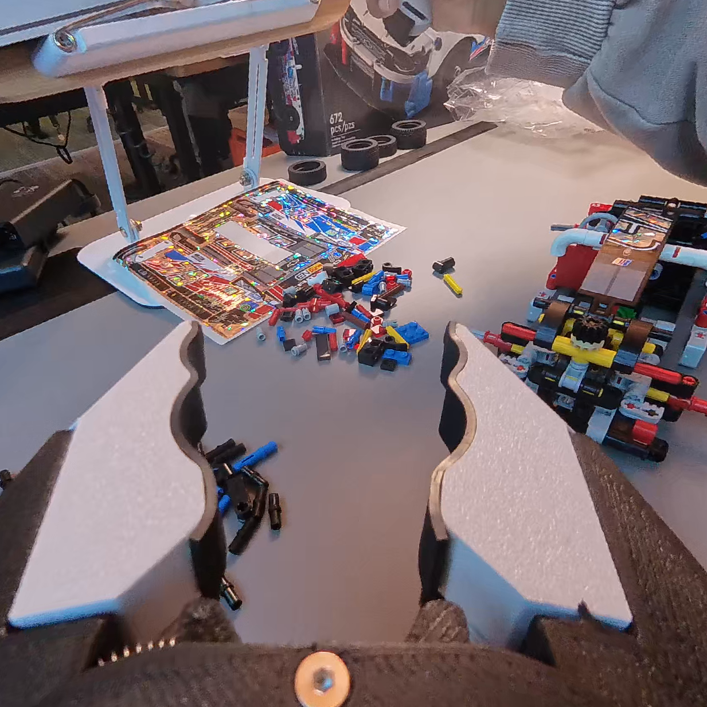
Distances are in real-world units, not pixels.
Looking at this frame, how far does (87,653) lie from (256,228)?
0.395 m

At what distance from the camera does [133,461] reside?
0.080 m

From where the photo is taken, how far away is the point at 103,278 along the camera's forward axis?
1.248 feet

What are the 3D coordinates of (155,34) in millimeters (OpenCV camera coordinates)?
(-122, -192, 277)

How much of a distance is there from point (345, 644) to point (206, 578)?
11.2 cm

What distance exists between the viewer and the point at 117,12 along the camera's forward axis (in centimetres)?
26.4

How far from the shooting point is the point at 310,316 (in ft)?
1.049

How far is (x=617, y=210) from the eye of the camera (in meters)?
0.275

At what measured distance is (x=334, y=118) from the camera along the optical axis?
558 mm

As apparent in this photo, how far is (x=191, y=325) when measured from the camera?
0.125 m

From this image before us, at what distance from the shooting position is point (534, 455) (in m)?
0.087

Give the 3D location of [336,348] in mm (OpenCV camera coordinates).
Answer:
(-13, -2, 288)

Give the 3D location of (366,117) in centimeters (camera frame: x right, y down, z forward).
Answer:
(1.1, -28.8, 57.8)

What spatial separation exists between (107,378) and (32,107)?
153.3cm

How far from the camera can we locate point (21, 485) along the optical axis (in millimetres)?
74
